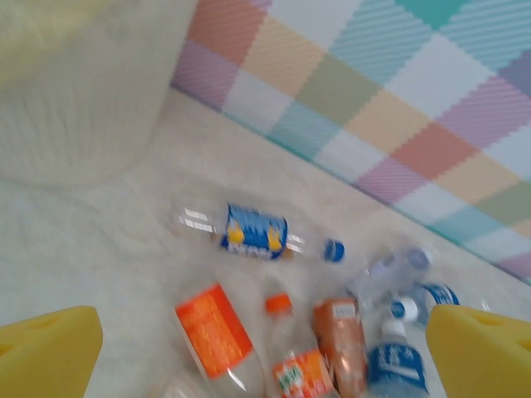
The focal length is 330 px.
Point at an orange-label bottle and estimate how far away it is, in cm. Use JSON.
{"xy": [214, 331], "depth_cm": 31.0}
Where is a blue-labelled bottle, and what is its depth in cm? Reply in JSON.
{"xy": [397, 376], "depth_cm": 37.5}
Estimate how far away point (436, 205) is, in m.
0.568
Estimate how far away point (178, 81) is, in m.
0.507
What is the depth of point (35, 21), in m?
0.175
